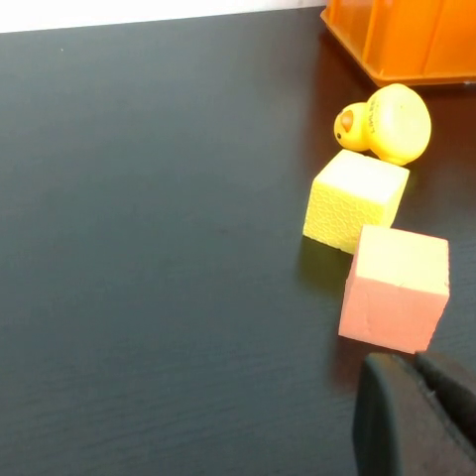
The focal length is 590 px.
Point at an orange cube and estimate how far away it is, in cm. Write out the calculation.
Position in the image: (393, 288)
Edges: (384, 346), (410, 232)
Span in pixels = √((410 - 384)² + (346 - 232)²) = 117 px
Real span ≈ 4.8 cm
Depth = focal length × real span / span in pixels = 590 × 4.8 / 117 = 24.2 cm
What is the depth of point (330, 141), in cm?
36.2
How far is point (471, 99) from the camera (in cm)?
40.0
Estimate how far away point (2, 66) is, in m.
0.451
